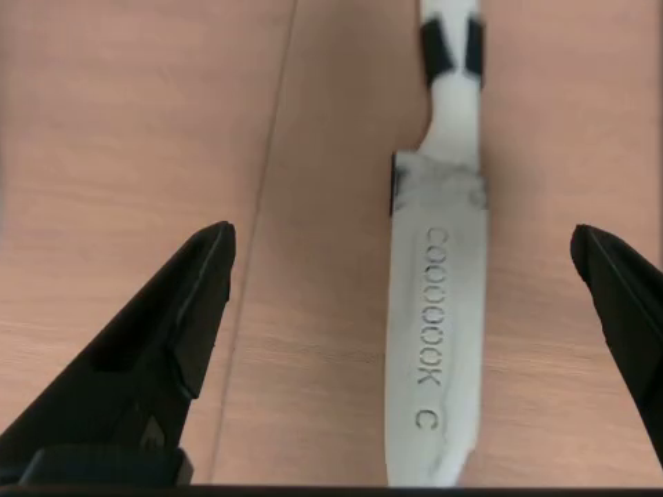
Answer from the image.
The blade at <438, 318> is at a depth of 214 millimeters.
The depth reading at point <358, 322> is 230 millimeters.
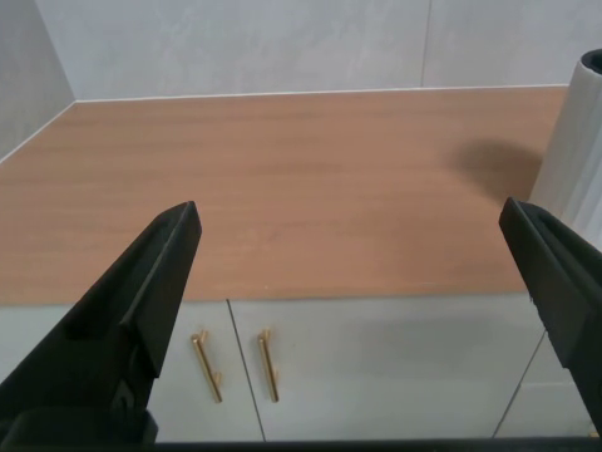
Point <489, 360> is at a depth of 559 millimeters.
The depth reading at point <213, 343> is 532 millimeters.
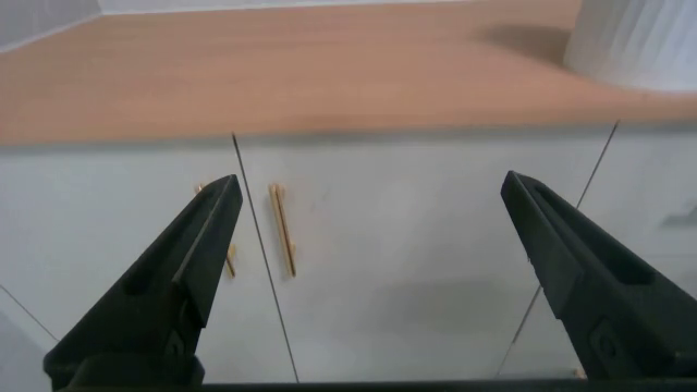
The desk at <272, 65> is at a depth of 447 millimeters.
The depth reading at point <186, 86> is 398 millimeters.
